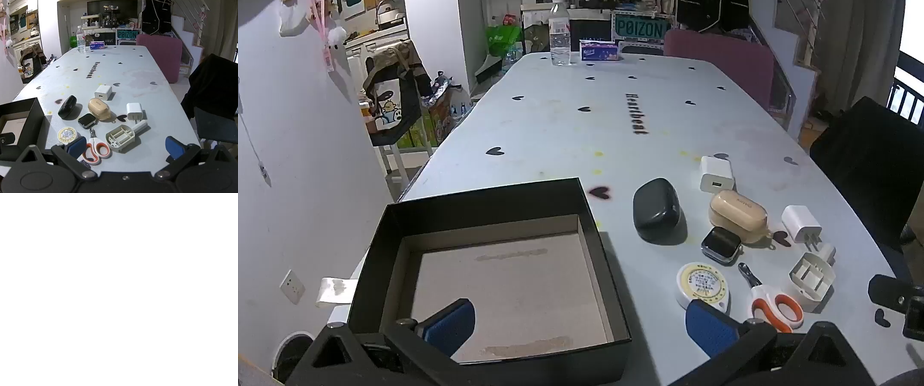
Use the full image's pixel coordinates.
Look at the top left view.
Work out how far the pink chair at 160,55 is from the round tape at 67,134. 71.5 inches
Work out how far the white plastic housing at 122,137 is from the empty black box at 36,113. 9.6 inches
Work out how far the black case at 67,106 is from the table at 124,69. 15.0 inches
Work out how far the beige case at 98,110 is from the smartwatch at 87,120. 1.6 inches
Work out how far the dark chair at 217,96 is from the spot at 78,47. 46.1 inches
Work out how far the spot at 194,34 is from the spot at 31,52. 97.5 inches
